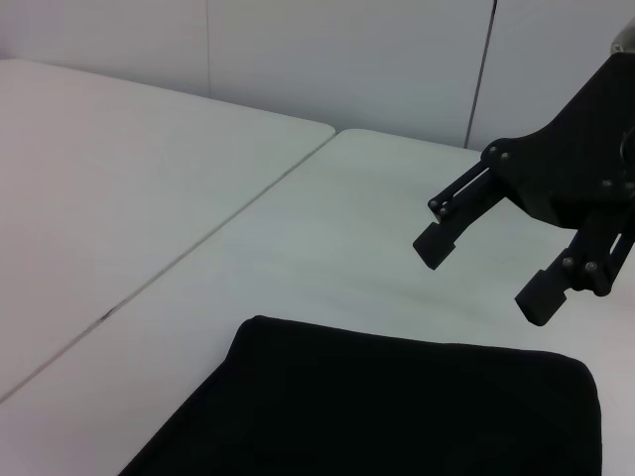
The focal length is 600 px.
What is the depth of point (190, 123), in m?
0.794
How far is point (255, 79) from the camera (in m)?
0.869
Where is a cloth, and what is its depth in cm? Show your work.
Position in the image: (303, 399)
Endpoints: (191, 396), (596, 396)
Apparent size = 596 − 191 = 405 px
Real size ≈ 25.2 cm
Distance from the camera = focal length × real size / apparent size = 600 × 25.2 / 405 = 37.3 cm
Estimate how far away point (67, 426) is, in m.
0.351
